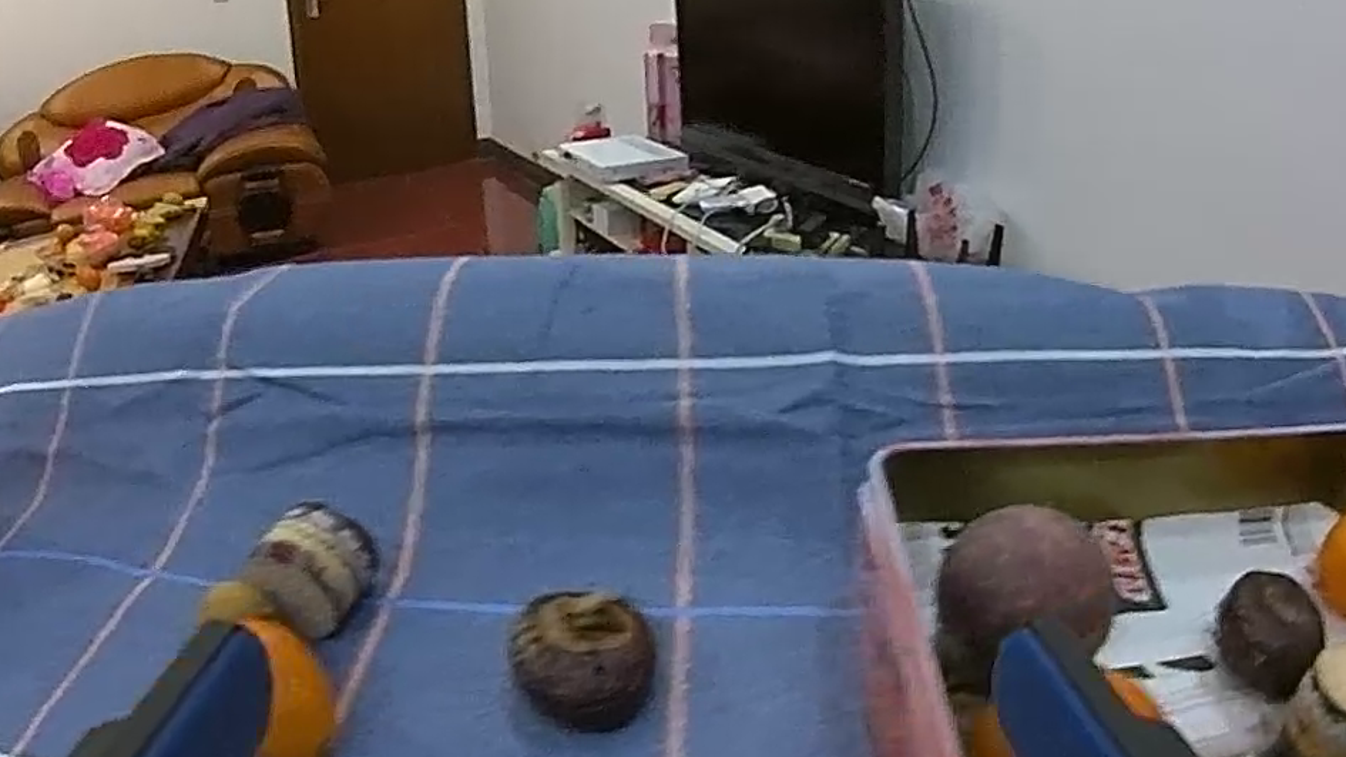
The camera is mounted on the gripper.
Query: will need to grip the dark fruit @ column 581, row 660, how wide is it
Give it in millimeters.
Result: 38 mm.
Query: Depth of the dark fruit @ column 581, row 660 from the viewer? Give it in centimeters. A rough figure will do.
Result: 21 cm.
